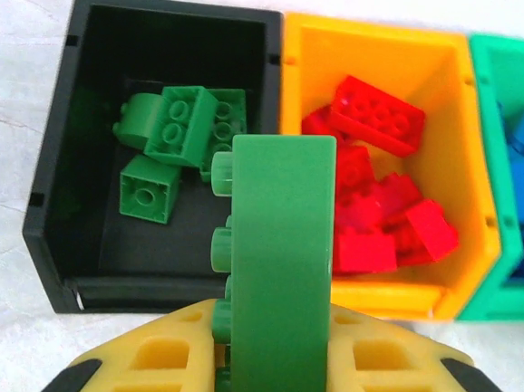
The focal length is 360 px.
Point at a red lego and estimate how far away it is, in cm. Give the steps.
Position in the image: (377, 114)
Opposite edges: (334, 98), (421, 139)
Size in the image = sqrt((421 - 334)**2 + (139 - 98)**2) = 96 px
Actual size ~ 6.8 cm
Distance from the camera = focal length * actual size / size in the image = 360 * 6.8 / 96 = 25.5 cm
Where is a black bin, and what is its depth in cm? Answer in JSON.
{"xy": [55, 177], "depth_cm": 17.5}
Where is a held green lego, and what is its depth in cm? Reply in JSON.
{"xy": [282, 268], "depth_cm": 6.2}
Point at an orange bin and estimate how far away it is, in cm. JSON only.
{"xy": [454, 104], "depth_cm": 22.2}
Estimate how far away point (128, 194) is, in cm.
23.5
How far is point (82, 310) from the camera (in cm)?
20.0
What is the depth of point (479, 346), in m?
0.255
